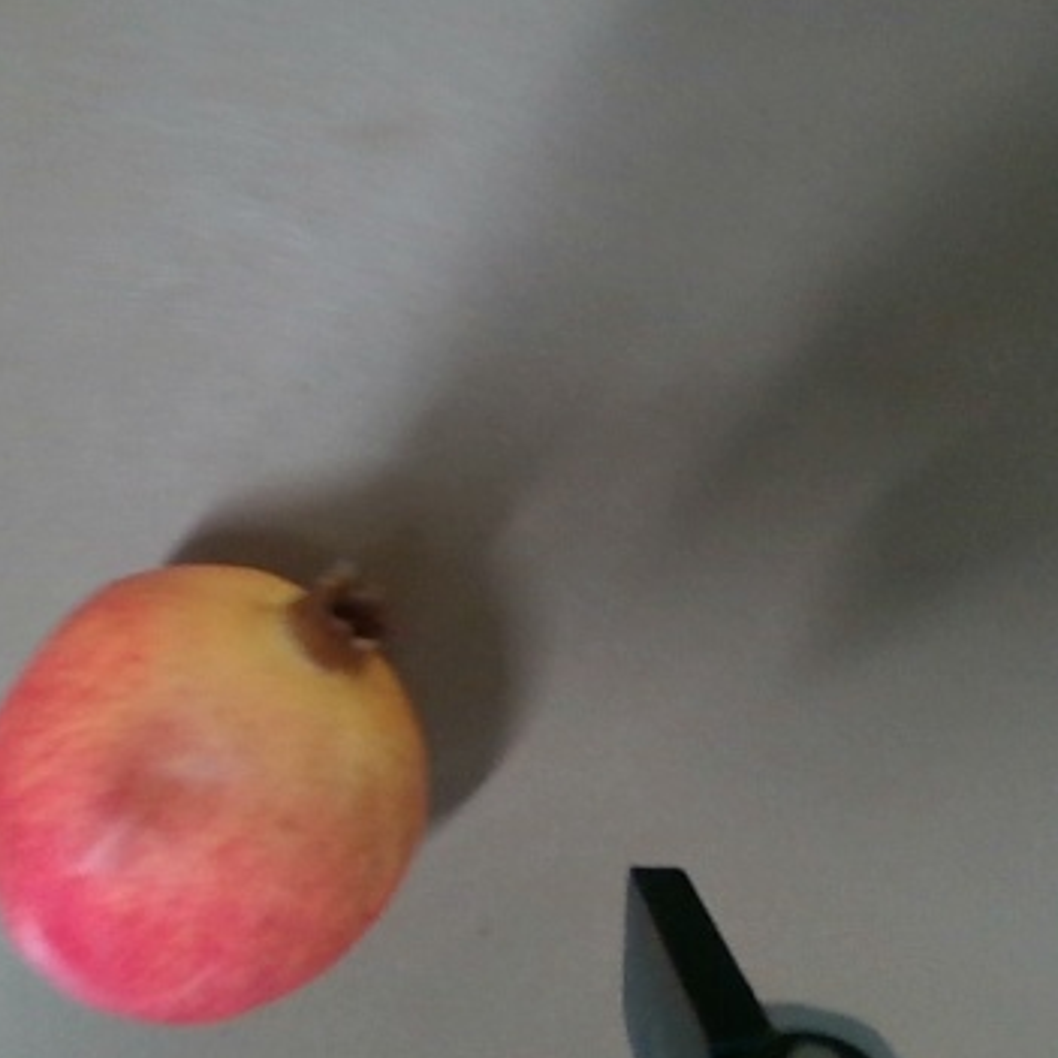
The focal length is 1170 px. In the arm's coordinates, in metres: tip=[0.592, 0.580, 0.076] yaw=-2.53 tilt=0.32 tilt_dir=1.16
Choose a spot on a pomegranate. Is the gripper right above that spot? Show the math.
Pomegranate: at (203, 791)
Where the gripper would land: (322, 832)
Offset right in the image ≈ -0.016 m
Offset up in the image ≈ 0.008 m
Image right, in the arm's axes = (cos(yaw), sin(yaw)) = (cos(-2.53), sin(-2.53)) = (-0.819, -0.574)
Image up, in the arm's axes = (-sin(yaw), cos(yaw)) = (0.574, -0.819)
Move = offset right · image right + offset up · image up = -0.016 · (-0.819, -0.574) + 0.008 · (0.574, -0.819) = (0.018, 0.003) m
New position = tip + move = (0.592, 0.580) + (0.018, 0.003) = (0.610, 0.583) m
Length of the move = √(0.018² + 0.003²) = 0.018 m
Lined up (within 0.02 m)? 0.018 < 0.02, so yes
